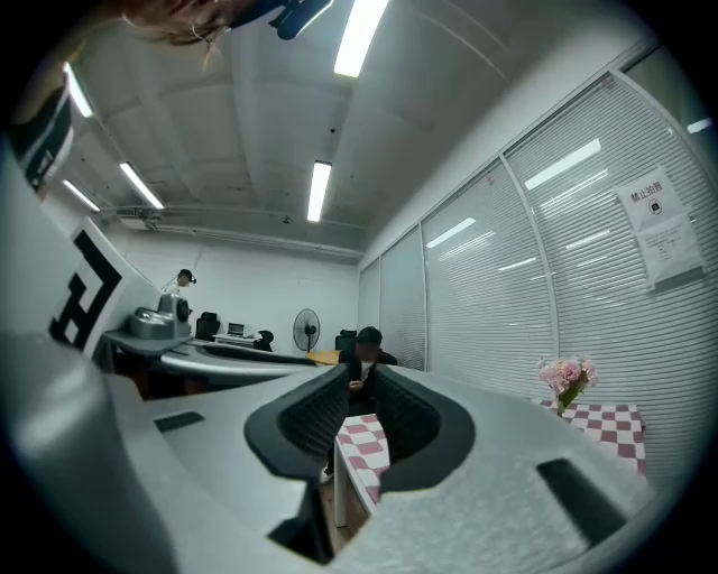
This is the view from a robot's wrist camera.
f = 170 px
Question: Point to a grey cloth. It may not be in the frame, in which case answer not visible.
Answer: not visible

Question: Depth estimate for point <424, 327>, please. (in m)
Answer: About 1.62 m.

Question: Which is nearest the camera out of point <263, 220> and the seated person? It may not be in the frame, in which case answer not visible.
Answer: I'd say the seated person.

